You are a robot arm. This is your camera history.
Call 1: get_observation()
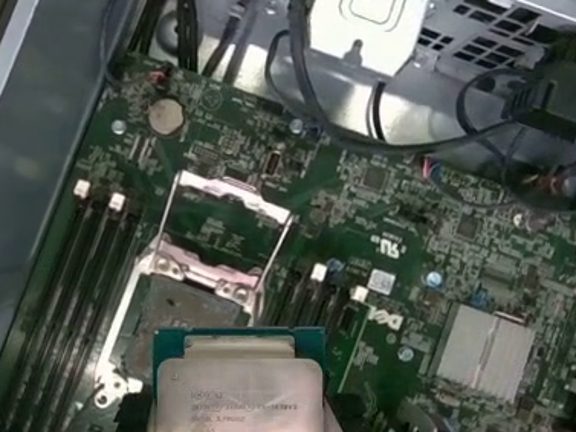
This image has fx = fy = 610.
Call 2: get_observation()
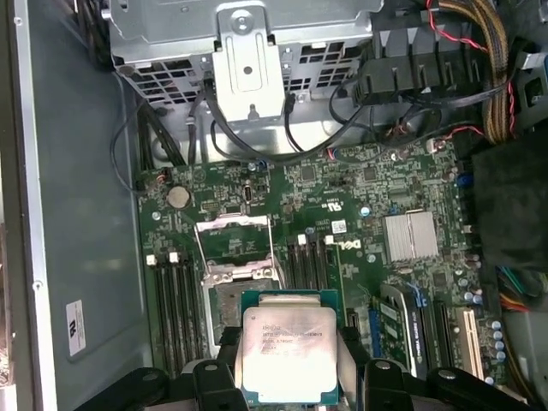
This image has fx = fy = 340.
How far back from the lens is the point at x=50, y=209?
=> ~188 mm.
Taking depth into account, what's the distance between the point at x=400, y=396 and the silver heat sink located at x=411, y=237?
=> ~237 mm.
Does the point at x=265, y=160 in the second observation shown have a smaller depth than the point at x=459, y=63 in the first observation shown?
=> Yes.
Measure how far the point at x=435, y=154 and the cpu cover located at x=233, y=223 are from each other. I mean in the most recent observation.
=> ~203 mm.
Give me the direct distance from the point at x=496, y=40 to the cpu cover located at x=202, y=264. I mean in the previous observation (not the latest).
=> ~193 mm.
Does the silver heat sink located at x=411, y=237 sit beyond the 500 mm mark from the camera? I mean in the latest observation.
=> No.
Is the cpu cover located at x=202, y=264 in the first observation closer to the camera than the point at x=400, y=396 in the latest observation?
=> No.
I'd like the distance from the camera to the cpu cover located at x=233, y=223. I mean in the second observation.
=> ~318 mm.
